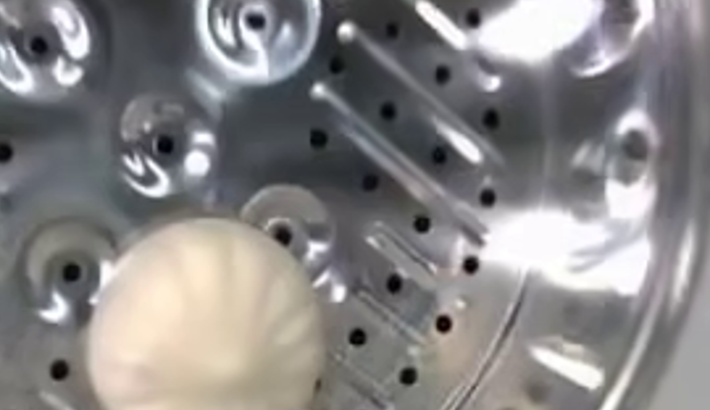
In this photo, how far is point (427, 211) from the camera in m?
0.326

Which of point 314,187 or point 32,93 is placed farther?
point 314,187

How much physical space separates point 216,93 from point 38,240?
0.079 m

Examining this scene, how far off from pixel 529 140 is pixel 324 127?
7.5cm

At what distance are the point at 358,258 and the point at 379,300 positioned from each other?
1.8 cm

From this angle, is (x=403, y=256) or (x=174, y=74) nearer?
(x=174, y=74)

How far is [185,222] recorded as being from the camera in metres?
0.280

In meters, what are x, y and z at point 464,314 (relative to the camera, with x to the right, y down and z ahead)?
(0.038, 0.041, 0.331)

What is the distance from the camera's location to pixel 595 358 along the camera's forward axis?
287 millimetres

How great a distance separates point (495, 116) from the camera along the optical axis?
33.3cm

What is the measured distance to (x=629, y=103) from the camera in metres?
0.295

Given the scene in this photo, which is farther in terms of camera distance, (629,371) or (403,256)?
(403,256)

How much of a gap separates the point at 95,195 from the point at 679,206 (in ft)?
0.592

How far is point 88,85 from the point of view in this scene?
27.7 cm

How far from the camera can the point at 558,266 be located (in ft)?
1.041

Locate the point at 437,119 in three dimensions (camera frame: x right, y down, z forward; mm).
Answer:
(28, -31, 325)

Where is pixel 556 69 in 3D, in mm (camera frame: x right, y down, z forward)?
(67, -47, 319)

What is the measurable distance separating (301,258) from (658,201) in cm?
11.5

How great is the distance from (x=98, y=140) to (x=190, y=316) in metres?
0.069

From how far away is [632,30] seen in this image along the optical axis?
289mm

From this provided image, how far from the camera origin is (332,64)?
31.0 cm
